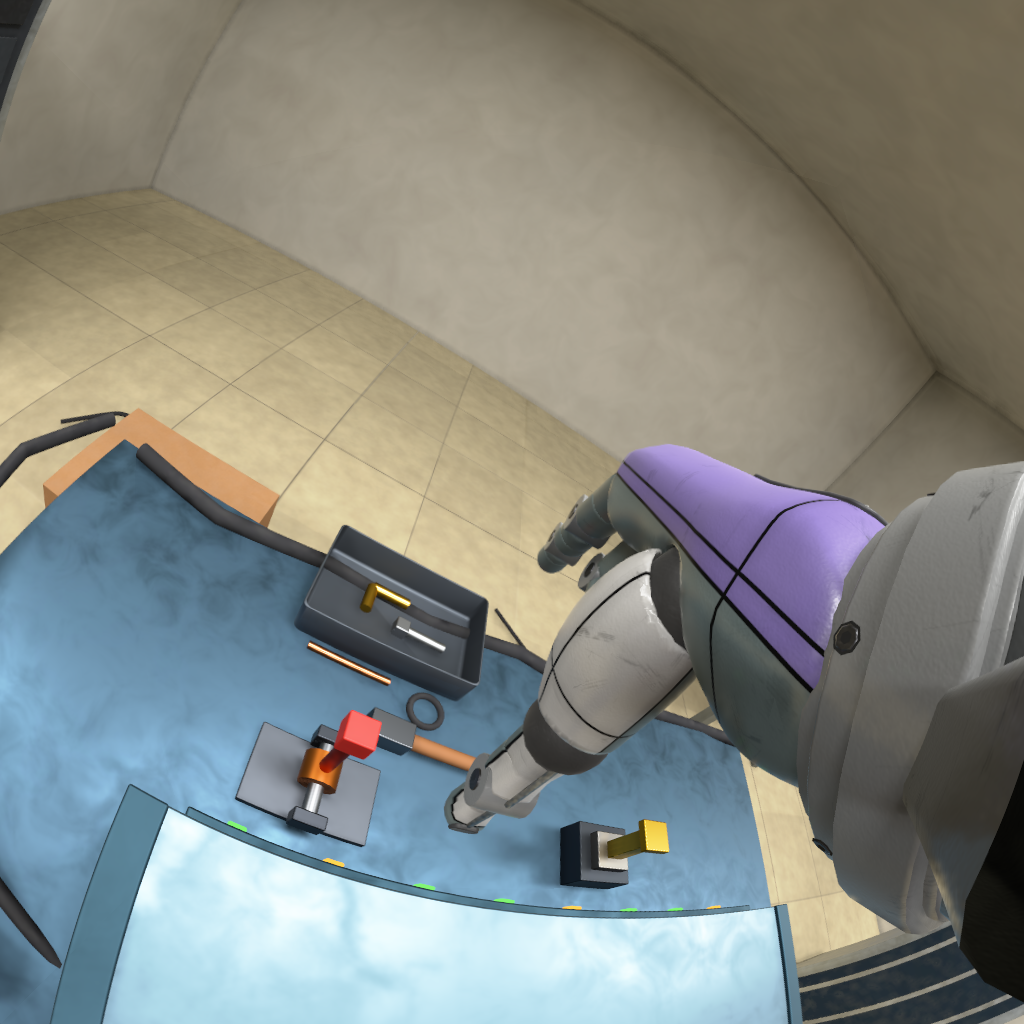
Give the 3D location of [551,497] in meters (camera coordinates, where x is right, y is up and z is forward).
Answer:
(0.273, 0.100, 3.313)

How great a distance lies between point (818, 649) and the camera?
0.050 metres

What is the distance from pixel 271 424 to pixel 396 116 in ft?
9.711

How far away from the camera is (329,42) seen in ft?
8.075

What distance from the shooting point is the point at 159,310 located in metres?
2.108

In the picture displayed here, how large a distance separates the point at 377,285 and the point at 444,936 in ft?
14.511

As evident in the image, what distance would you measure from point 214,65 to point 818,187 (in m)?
5.563

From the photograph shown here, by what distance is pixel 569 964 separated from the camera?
0.881 ft

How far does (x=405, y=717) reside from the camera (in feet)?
1.929

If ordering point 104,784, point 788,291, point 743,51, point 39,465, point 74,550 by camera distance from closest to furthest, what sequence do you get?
point 104,784
point 74,550
point 39,465
point 743,51
point 788,291

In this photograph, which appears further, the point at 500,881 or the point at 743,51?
the point at 743,51

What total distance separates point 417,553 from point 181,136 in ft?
15.555

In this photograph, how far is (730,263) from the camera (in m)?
3.535

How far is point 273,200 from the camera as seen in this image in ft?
10.913

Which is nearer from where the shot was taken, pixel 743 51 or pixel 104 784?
pixel 104 784

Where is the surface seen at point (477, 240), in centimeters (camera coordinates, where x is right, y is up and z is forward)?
(-29.0, 228.3, 359.3)

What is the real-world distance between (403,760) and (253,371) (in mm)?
2427

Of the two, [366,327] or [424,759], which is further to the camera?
[366,327]

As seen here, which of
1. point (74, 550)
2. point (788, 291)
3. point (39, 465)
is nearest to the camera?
point (74, 550)

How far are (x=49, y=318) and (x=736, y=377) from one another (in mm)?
5267

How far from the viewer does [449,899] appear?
29.7 centimetres

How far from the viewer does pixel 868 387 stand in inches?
158.74

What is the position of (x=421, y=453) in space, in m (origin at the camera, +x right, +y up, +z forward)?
(-0.523, 0.338, 2.730)
